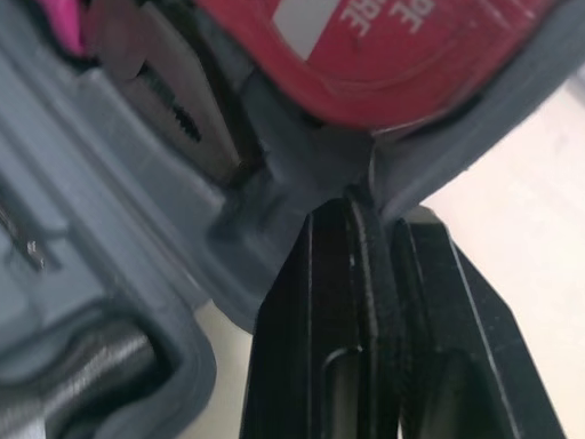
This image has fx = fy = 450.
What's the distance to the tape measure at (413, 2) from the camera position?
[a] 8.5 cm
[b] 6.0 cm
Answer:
[b]
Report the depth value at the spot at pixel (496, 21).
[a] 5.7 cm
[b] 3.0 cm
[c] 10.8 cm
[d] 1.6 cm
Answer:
[a]
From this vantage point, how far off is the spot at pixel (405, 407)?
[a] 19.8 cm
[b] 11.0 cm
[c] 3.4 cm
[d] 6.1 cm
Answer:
[d]
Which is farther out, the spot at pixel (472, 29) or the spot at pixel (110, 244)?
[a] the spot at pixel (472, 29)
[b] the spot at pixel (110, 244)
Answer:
[b]
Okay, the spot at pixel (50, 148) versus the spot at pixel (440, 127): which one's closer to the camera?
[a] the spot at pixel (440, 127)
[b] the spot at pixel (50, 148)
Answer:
[a]
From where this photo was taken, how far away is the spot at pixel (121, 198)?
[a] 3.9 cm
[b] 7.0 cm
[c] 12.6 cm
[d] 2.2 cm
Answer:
[c]
